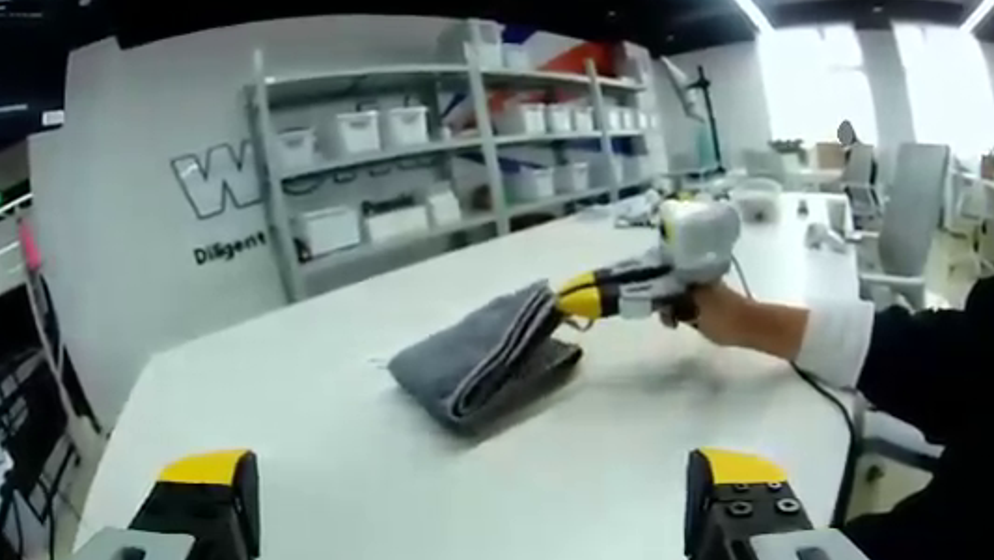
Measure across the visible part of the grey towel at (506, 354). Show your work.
Real size ≈ 16.0 cm
Edge pixels: (420, 402), (554, 328)
Apparent size = √((554 − 420)² + (402 − 328)²) = 153 px
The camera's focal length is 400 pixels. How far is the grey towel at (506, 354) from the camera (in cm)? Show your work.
Depth = focal length × real size ÷ apparent size = 400 × 16.0 ÷ 153 = 41.8 cm
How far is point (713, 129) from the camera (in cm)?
184.0
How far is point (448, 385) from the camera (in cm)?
37.8
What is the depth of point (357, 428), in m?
0.417
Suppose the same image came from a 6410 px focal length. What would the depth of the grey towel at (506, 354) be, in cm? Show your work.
Depth = focal length × real size ÷ apparent size = 6410 × 16.0 ÷ 153 = 670.3 cm
